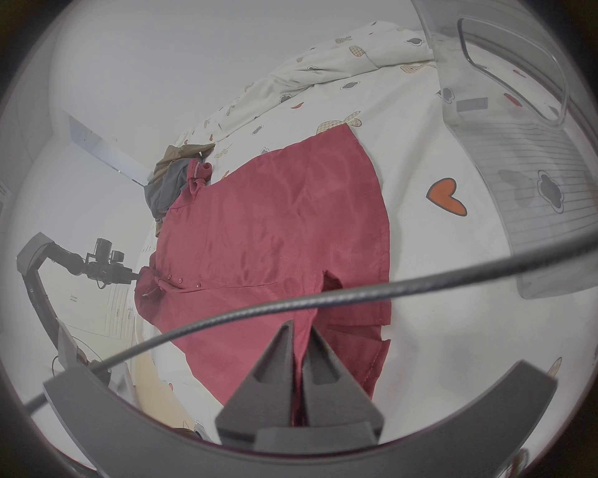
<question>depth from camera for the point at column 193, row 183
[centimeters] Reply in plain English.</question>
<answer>The range from the camera to the point at column 193, row 183 is 41.1 cm.</answer>
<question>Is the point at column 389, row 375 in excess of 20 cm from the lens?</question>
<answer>No</answer>
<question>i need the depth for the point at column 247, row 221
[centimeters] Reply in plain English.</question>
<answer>The camera is separated from the point at column 247, row 221 by 22.7 cm.</answer>
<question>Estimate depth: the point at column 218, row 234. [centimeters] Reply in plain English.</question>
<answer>The distance between the camera and the point at column 218, row 234 comes out to 25.9 cm.</answer>
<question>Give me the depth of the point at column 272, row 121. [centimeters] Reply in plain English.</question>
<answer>The point at column 272, row 121 has a depth from the camera of 38.1 cm.</answer>
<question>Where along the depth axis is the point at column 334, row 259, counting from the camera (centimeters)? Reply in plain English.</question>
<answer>From where the picture was taken, the point at column 334, row 259 is about 13.1 cm away.</answer>
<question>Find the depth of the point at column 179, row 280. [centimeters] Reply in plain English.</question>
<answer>The point at column 179, row 280 appears at a camera distance of 28.9 cm.</answer>
